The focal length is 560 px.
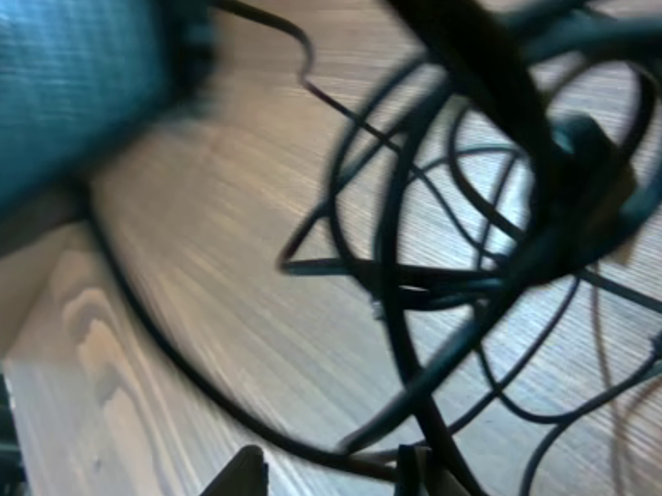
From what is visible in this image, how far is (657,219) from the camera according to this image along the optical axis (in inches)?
10.44

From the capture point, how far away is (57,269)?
2.610 feet

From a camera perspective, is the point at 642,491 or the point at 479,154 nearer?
the point at 642,491

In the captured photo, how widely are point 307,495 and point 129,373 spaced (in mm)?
279

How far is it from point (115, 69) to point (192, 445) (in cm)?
43.7

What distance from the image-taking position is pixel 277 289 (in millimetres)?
441

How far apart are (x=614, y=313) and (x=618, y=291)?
0.44 inches

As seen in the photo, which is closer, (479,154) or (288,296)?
(479,154)

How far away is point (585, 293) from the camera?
27.5cm

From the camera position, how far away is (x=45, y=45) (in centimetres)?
5.0

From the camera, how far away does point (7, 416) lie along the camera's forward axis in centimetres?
239.4

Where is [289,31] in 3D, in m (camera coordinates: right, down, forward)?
(-0.042, -0.225, 0.586)

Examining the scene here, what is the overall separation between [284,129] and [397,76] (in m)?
0.127

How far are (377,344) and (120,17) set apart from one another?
12.52 inches

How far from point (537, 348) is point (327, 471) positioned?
0.497ft

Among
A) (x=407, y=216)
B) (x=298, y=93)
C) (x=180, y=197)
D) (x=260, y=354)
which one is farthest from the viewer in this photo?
(x=180, y=197)

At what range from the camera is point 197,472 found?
42.4cm

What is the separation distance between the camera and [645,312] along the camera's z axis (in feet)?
0.831

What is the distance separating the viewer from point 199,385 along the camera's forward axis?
0.465m

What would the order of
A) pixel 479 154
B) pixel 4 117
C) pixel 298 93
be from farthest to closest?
pixel 298 93 → pixel 479 154 → pixel 4 117

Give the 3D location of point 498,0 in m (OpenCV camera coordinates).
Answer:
(0.119, -0.175, 0.396)

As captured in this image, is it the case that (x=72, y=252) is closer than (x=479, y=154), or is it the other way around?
(x=479, y=154)

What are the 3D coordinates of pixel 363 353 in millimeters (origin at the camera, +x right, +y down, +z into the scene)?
(21, 68, 357)
